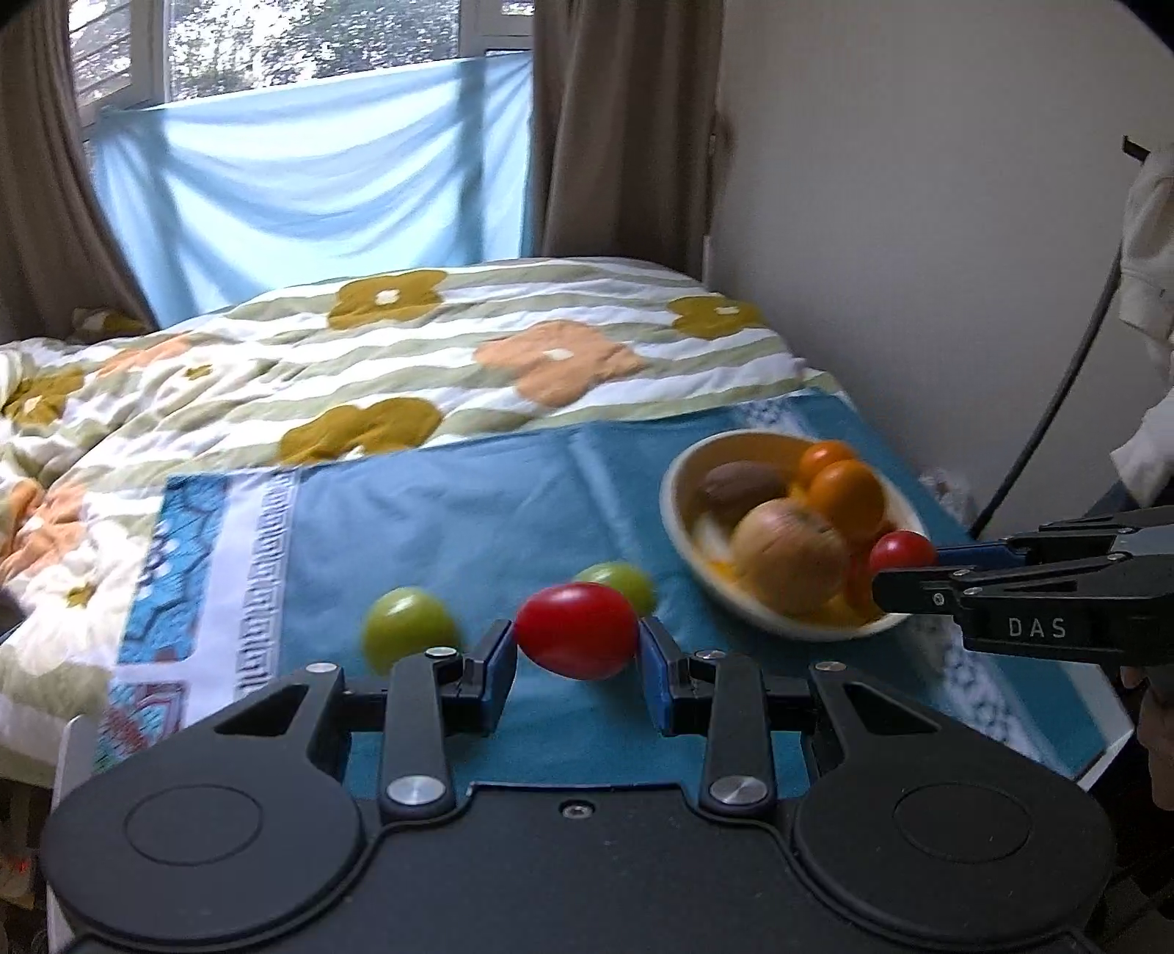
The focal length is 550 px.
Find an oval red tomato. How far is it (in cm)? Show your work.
Pixel: (577, 629)
Edges: (575, 583), (575, 679)
Size in pixels = 679 − 583 = 96 px
Actual size ≈ 2.7 cm
Distance from the camera = focal length × actual size ÷ size in pixels = 550 × 2.7 ÷ 96 = 15.5 cm
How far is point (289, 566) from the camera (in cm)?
34.3
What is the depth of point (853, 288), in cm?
101.0
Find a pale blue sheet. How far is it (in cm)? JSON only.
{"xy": [316, 169], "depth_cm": 119.8}
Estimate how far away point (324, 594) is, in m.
0.33
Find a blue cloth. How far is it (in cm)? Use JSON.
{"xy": [456, 514], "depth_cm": 39.1}
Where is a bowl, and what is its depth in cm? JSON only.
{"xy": [678, 505], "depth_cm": 37.1}
